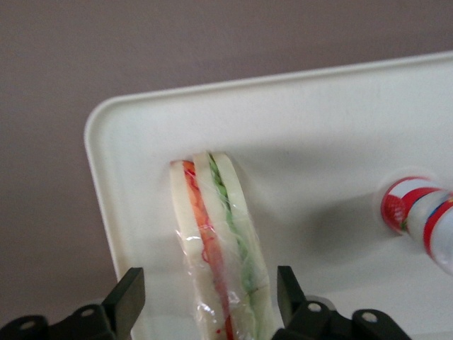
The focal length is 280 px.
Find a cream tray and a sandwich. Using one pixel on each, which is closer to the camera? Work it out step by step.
Cream tray: at (318, 127), depth ≈ 21.7 cm
Sandwich: at (220, 241), depth ≈ 17.0 cm
Depths: 17.0 < 21.7
Closer: sandwich
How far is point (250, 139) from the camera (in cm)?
21.9
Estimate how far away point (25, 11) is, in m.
0.205
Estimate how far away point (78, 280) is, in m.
0.251
